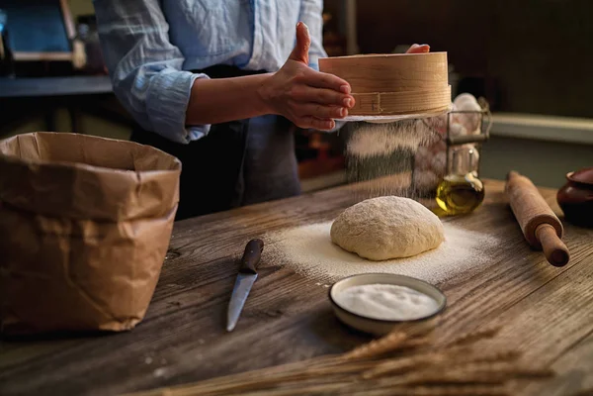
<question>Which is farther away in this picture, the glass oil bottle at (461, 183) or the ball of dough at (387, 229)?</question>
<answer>The glass oil bottle, by depth.</answer>
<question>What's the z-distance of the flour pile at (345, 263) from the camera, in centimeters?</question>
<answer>Roughly 132.9 cm.</answer>
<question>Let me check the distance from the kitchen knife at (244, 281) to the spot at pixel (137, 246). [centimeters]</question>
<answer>Looks like 20.6 cm.</answer>
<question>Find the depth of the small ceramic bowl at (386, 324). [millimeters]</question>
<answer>Roughly 1058 mm from the viewpoint.</answer>
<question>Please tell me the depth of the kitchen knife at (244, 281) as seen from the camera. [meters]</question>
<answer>It's about 1.231 m away.</answer>
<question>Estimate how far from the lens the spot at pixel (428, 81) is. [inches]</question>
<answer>The camera is 51.6 in from the spot at pixel (428, 81).</answer>
